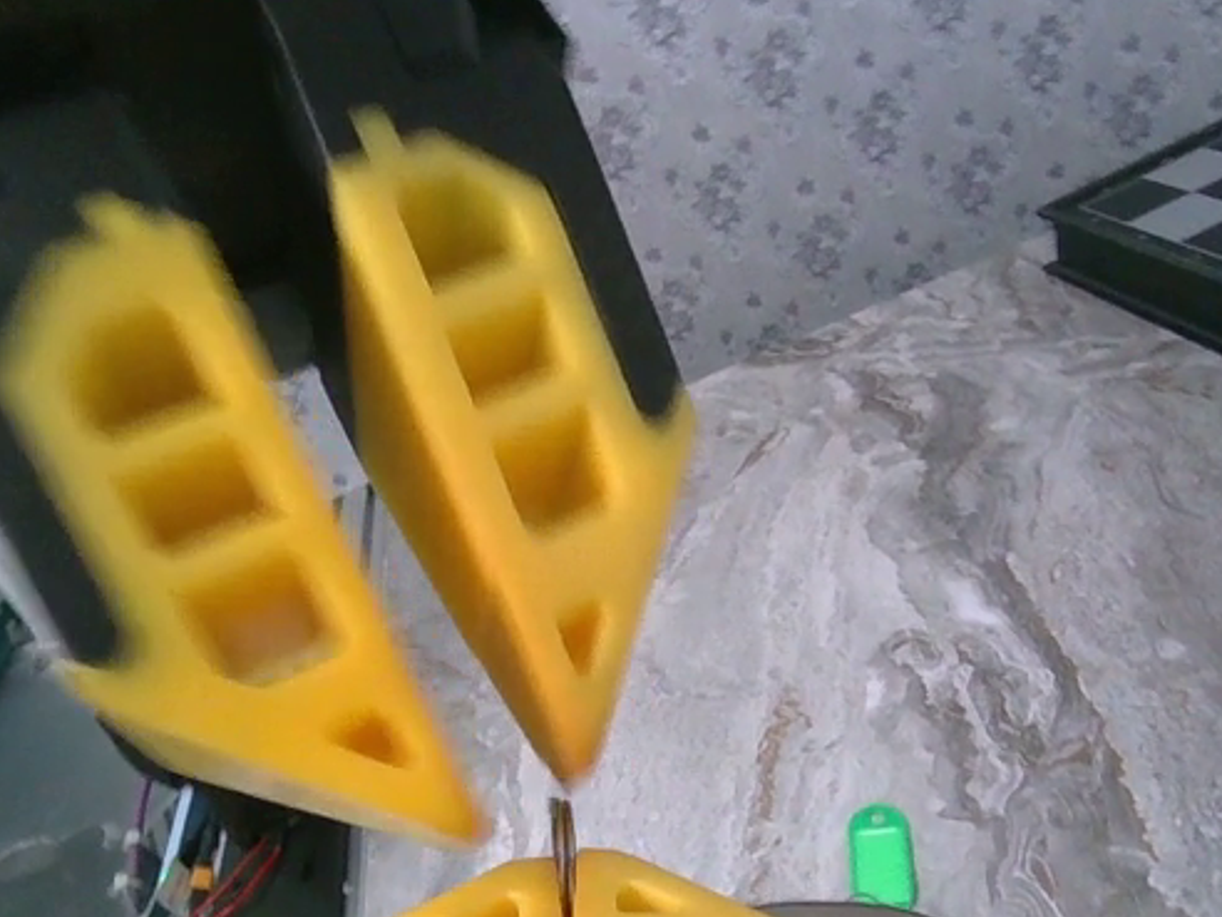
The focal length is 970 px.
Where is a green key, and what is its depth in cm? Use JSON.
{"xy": [880, 831], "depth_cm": 37.1}
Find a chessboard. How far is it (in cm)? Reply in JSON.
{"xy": [1215, 239], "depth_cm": 50.6}
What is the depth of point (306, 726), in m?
0.085
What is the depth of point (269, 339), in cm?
13.8
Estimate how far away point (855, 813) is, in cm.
38.3
